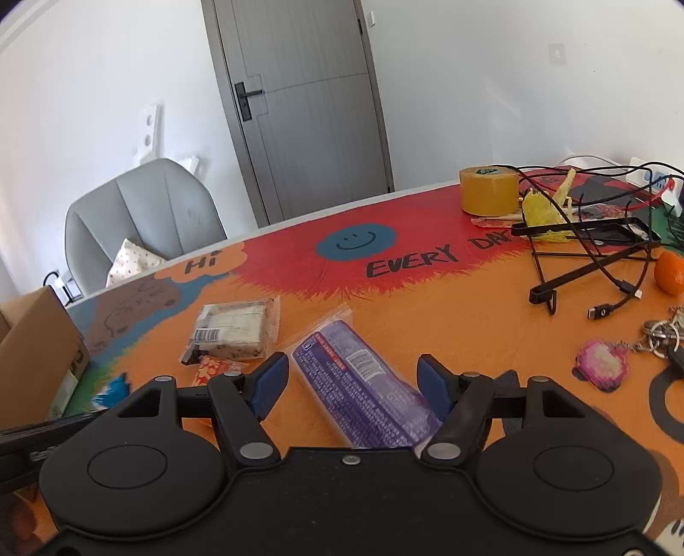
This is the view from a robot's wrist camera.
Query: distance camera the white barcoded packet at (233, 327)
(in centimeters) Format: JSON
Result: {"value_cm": 23.5}
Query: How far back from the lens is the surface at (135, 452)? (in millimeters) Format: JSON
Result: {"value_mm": 47}
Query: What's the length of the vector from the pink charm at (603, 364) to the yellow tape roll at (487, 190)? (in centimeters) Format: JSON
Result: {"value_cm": 25.5}
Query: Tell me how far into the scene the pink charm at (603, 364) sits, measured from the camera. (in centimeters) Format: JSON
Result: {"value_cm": 16.1}
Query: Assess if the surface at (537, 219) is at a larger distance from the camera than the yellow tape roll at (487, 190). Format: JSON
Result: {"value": false}
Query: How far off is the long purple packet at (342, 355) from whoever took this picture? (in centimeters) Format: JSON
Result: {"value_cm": 18.4}
